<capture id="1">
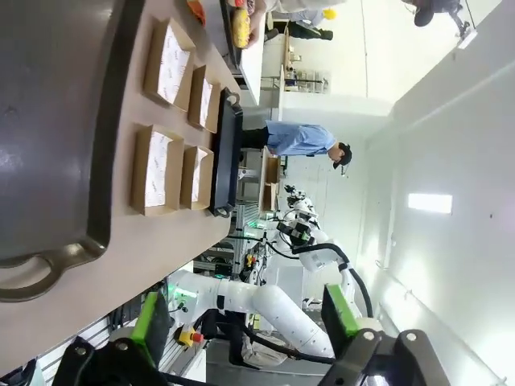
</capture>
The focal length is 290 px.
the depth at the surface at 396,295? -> Around 3.36 metres.
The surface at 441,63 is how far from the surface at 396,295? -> Around 2.86 metres.
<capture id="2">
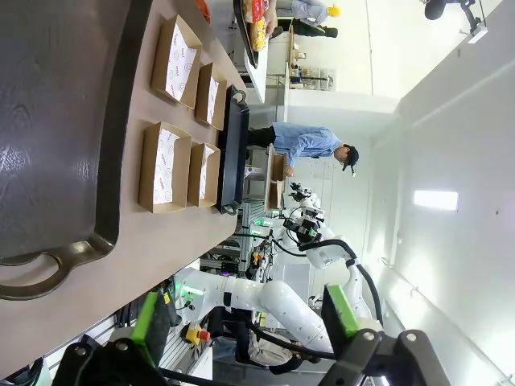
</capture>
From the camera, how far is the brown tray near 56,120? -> Around 0.25 metres.
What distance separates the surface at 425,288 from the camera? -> Around 2.75 metres.
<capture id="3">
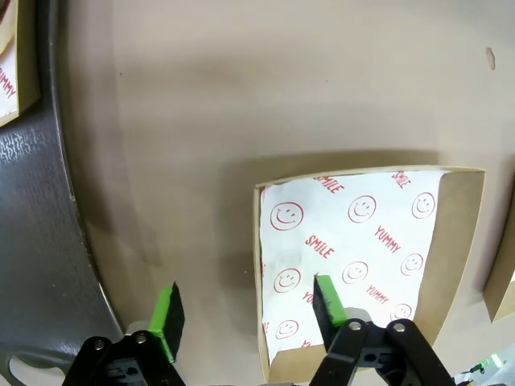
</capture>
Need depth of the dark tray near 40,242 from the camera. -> Around 0.15 metres.
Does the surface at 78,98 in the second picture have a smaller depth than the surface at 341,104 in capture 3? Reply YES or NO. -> NO.
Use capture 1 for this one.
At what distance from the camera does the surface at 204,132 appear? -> Around 0.77 metres.
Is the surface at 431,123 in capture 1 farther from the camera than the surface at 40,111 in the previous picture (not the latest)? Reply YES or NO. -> YES.
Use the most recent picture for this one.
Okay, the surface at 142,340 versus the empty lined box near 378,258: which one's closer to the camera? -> The surface at 142,340.
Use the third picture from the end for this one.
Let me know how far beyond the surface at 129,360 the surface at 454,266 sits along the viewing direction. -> Around 2.07 metres.
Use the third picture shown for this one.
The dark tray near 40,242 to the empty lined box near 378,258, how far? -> Around 0.22 metres.
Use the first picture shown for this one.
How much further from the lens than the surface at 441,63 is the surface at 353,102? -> Around 1.90 metres.
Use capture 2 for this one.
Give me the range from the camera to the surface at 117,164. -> Around 0.34 metres.
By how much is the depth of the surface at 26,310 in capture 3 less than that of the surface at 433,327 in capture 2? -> 2.22 metres.
